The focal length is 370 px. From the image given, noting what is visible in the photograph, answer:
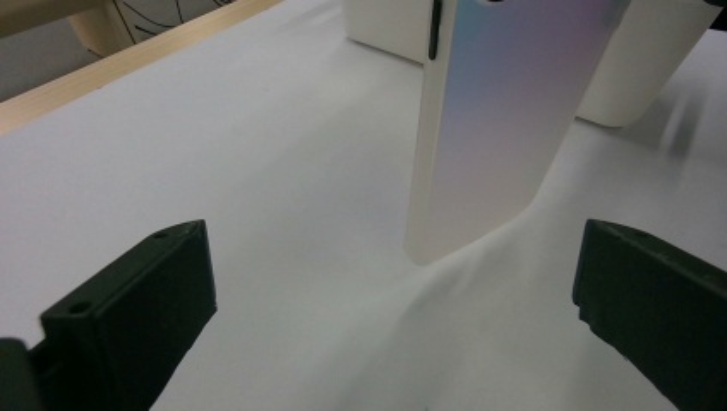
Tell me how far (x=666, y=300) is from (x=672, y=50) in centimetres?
22.6

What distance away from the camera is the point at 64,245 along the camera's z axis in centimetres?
21.4

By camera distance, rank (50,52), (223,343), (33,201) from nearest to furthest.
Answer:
(223,343), (33,201), (50,52)

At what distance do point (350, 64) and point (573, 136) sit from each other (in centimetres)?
19.6

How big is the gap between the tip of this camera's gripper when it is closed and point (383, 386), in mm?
89

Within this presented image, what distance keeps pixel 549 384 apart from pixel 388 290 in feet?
0.275

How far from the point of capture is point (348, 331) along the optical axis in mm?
181

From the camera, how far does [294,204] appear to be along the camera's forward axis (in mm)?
233

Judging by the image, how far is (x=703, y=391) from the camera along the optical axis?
64 millimetres

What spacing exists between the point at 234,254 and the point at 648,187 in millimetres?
259

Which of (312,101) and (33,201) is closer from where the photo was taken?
(33,201)

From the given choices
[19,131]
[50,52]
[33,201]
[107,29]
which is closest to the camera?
[33,201]

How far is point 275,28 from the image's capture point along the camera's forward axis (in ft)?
1.287

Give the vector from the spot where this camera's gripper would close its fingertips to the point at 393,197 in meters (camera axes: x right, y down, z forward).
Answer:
(0.009, -0.012, 0.123)

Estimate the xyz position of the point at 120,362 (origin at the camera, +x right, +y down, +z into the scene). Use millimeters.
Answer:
(-39, 25, 59)

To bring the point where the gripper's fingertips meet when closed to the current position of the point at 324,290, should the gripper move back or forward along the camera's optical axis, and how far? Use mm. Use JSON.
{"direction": "forward", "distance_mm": 82}

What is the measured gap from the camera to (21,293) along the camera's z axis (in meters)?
0.194

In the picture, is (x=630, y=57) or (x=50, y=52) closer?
(x=630, y=57)

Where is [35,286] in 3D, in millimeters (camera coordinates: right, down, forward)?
(-176, 43, 197)

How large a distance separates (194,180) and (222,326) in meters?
0.109

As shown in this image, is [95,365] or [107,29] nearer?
[95,365]

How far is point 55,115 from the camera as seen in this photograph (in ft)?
0.970

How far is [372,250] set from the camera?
211 mm

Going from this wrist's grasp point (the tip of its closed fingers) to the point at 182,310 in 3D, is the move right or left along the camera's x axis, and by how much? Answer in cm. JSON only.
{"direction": "left", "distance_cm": 4.8}

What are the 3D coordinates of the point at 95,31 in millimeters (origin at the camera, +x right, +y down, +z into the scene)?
(-1109, -720, 1524)

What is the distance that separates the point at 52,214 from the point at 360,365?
0.212 metres

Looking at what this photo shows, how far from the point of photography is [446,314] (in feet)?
0.609
